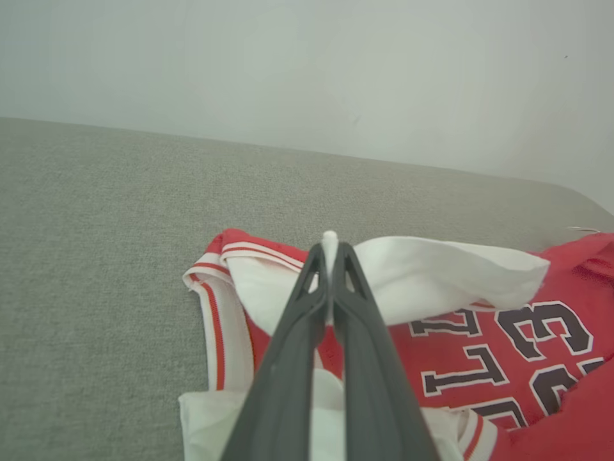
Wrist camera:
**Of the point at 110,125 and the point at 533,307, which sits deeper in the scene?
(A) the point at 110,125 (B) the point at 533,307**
A

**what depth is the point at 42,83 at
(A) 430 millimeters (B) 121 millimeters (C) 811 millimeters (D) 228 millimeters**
A

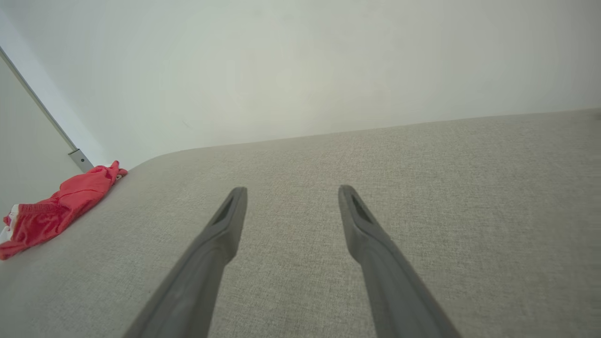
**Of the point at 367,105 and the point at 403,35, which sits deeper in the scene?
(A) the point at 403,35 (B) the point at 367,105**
B

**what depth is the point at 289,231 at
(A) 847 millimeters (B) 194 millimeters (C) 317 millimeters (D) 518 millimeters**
B

